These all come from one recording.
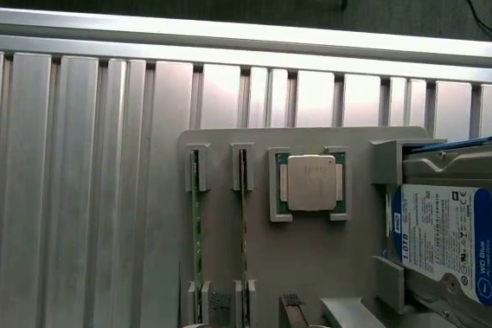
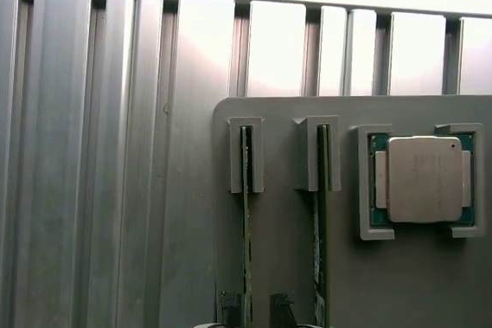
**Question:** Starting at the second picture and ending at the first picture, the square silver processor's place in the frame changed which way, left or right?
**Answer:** left

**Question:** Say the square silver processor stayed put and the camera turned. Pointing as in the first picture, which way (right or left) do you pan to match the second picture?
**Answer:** left

